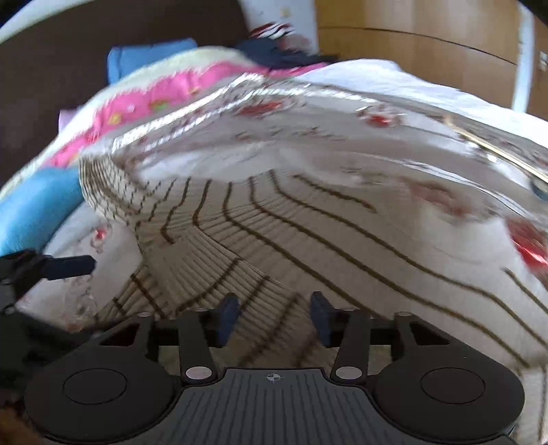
Depth estimate for the sweater near x=308, y=240, please. In inches, please. Answer in JSON. Answer: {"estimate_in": 8.4}
Give the depth of point x=357, y=371 relative to the camera. In inches, please. Answer in JSON. Answer: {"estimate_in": 2.2}
Less than 9 in from the camera: is that where point x=235, y=170 is? Answer in JSON. Answer: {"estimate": false}
Nearer to camera: point x=294, y=167, or point x=427, y=294? Answer in JSON. Answer: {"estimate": "point x=427, y=294"}
Does point x=329, y=233 appear deeper in the image than point x=187, y=121? Answer in JSON. Answer: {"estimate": false}
Depth to point x=419, y=92, please. In inches, please. Answer in JSON. Answer: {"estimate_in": 23.8}
how far is it point x=187, y=121 to the sweater near x=308, y=240
In inches, please. Answer in JSON. Answer: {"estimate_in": 19.7}
how far away is point x=427, y=294 from point x=419, y=92
In inches, please. Answer in JSON. Answer: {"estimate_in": 29.1}
